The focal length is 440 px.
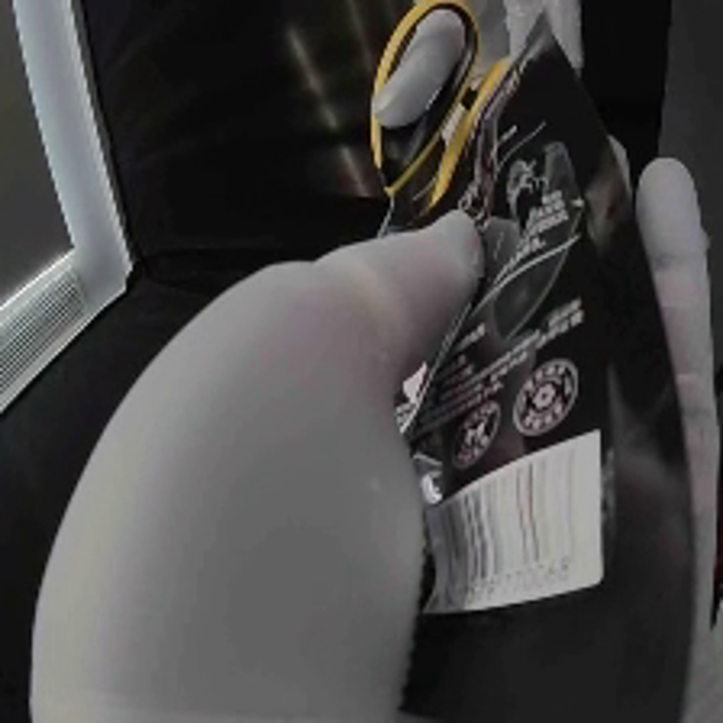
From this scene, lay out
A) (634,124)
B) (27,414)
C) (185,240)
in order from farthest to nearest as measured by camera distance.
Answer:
(185,240), (27,414), (634,124)

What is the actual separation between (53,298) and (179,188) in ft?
1.687

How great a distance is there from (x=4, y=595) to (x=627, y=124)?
1575 mm

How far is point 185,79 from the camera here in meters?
1.090

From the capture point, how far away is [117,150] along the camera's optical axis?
128.0 cm

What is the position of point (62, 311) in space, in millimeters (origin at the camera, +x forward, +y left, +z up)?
(1274, 1002, 130)

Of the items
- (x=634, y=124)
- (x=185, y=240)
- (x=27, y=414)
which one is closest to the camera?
(x=634, y=124)

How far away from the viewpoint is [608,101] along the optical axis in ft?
2.759

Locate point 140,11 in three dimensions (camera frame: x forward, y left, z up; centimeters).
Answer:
(100.5, 63.2, 79.3)

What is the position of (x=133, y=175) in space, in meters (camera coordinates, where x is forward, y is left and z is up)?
(1.316, 0.769, 0.498)

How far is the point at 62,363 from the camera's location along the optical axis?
1.219 meters

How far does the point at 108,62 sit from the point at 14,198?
43.8 centimetres

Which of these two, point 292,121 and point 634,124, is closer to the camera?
point 634,124

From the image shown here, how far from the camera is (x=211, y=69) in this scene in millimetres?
1060

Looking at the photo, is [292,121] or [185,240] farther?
[185,240]

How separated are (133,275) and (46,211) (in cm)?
41.3

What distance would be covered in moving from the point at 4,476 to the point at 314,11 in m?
1.217

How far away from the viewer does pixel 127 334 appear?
4.193ft

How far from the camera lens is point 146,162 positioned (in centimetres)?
127.4

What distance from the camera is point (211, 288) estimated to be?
1.351m

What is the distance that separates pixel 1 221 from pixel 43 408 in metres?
0.461

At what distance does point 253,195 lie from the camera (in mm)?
1241

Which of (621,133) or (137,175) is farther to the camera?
(137,175)
